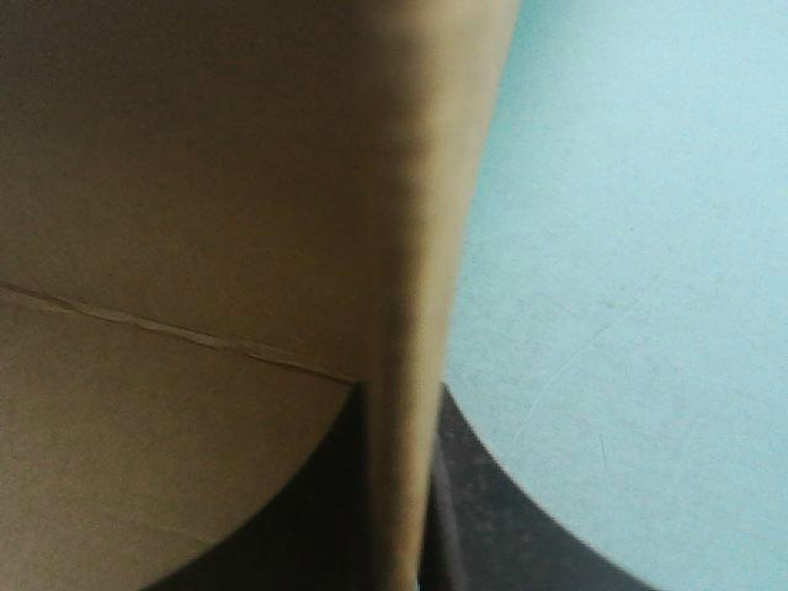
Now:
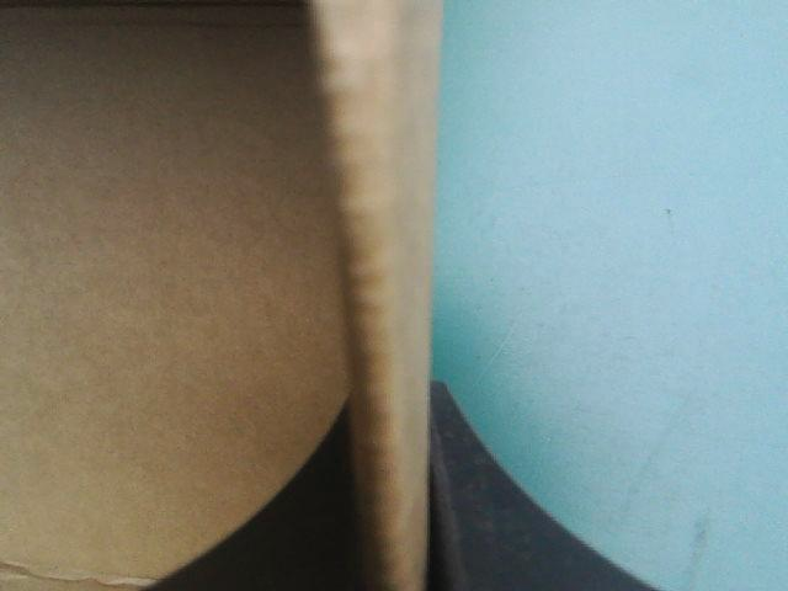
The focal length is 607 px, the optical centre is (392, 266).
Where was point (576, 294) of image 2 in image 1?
[728, 266]
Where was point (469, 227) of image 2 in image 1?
[605, 169]
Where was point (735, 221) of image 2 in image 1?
out of view
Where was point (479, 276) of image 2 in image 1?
[612, 219]
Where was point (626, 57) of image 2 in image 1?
[780, 69]
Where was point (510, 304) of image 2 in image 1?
[648, 256]
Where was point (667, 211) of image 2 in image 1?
out of view
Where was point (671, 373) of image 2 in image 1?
out of view
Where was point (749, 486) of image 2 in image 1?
out of view
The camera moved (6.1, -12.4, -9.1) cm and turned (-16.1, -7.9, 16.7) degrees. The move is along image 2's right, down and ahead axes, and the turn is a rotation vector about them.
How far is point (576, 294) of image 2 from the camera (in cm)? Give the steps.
Same point in image 1: (728, 266)
Lens distortion: small
With the camera's turn undone = (728, 266) rotated by (16.1, 7.9, -16.7) degrees = (831, -45)
Disparity in y = -45 − 294 = -339 px
Pixels from centre = -45 − 266 = -311 px
Depth = (focal length × move down − pixels from centre × move ahead) / disparity = (607 × (-12.4) − (-311) × (-9.1)) / (-339) = (-7526.8 − 2830.1) / (-339) = -10356.9 / (-339) = 30.6 cm
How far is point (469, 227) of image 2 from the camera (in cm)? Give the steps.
Same point in image 1: (605, 169)
Lens distortion: small
With the camera's turn undone = (605, 169) rotated by (16.1, 7.9, -16.7) degrees = (662, -114)
Disparity in y = -114 − 227 = -341 px
Pixels from centre = -114 − 266 = -380 px
Depth = (focal length × move down − pixels from centre × move ahead) / disparity = (607 × (-12.4) − (-380) × (-9.1)) / (-341) = (-7526.8 − 3458) / (-341) = -10984.8 / (-341) = 32.2 cm
